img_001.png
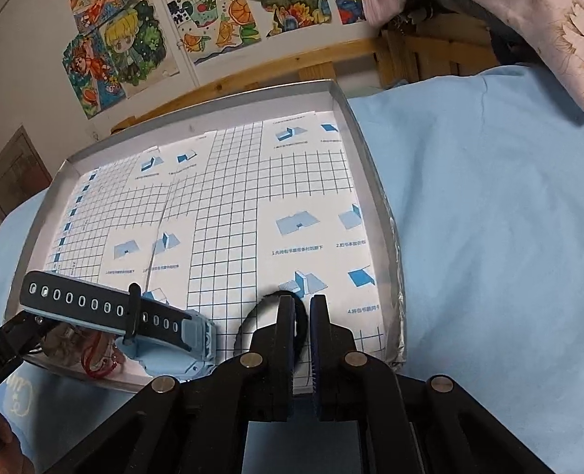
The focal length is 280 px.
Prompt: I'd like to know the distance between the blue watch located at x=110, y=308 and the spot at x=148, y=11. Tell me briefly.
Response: About 112.1 centimeters apart.

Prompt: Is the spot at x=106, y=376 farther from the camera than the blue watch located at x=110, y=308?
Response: yep

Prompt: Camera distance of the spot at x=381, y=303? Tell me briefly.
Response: Somewhere near 14.8 centimeters.

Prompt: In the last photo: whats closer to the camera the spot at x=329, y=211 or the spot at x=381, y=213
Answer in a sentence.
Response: The spot at x=381, y=213 is closer to the camera.

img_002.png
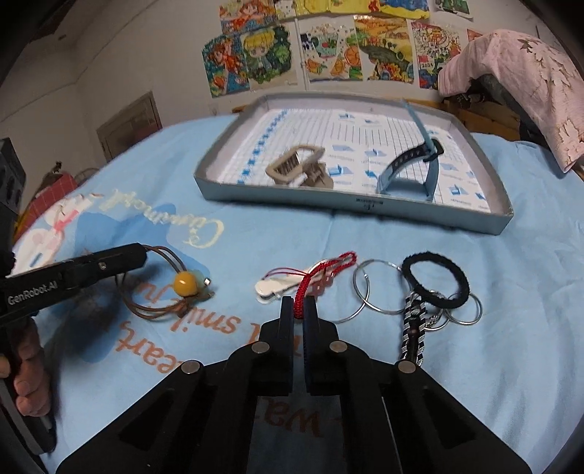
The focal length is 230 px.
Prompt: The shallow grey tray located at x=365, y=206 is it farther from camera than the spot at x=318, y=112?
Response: nope

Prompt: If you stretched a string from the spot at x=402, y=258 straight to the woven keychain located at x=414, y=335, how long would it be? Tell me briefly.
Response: ~6.8 centimeters

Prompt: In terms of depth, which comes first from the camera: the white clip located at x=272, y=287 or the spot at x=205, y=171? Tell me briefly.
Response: Going with the white clip located at x=272, y=287.

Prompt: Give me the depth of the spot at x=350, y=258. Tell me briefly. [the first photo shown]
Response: Roughly 17.1 centimeters from the viewpoint.

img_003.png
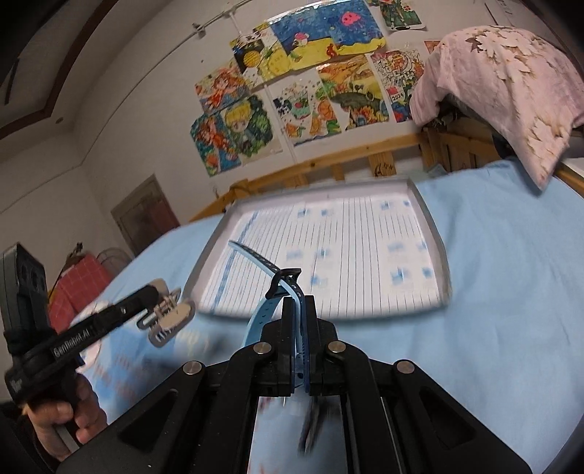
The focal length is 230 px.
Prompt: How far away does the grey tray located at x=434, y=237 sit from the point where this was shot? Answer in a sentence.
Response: The depth is 24.3 centimeters.

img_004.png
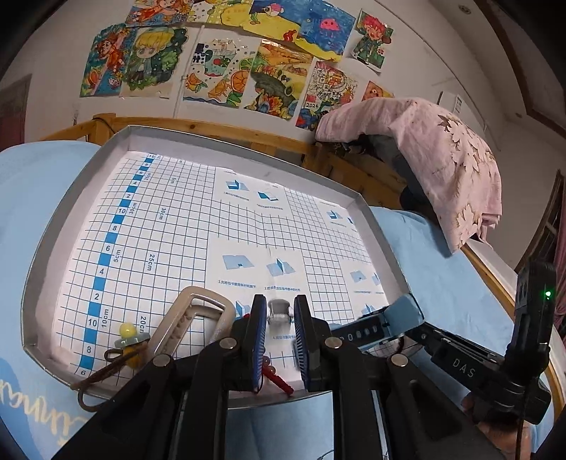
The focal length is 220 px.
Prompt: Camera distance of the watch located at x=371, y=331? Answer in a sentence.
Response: I'd say 12.9 centimeters.

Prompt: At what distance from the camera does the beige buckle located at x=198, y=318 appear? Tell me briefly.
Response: Somewhere near 13.6 centimeters.

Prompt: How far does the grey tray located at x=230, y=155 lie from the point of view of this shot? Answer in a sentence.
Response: That's 25.0 centimeters.

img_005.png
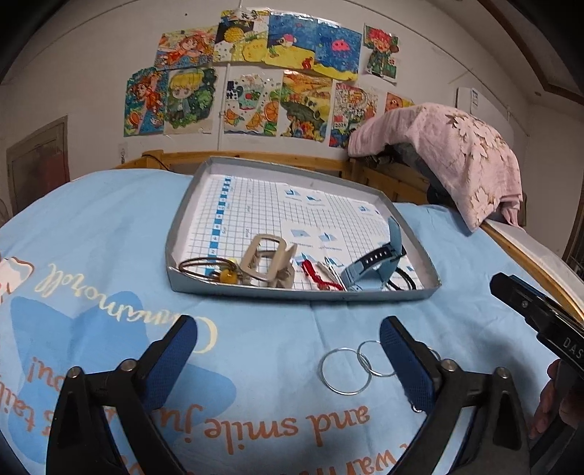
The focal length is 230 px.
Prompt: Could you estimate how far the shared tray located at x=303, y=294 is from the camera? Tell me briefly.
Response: Around 21.8 centimeters.

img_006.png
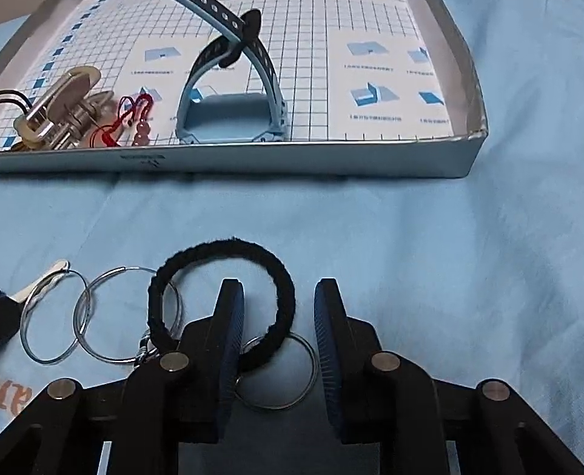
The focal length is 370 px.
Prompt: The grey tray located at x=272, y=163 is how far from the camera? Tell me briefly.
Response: Depth: 16.8 centimeters.

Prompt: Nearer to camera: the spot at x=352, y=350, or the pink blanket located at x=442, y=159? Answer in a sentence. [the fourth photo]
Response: The spot at x=352, y=350 is nearer.

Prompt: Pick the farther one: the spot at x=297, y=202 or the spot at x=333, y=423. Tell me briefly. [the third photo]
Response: the spot at x=297, y=202

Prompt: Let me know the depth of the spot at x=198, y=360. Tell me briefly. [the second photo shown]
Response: Depth: 11.1 centimeters.

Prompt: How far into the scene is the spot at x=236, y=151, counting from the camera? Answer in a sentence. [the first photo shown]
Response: The spot at x=236, y=151 sits about 24.7 centimeters away.

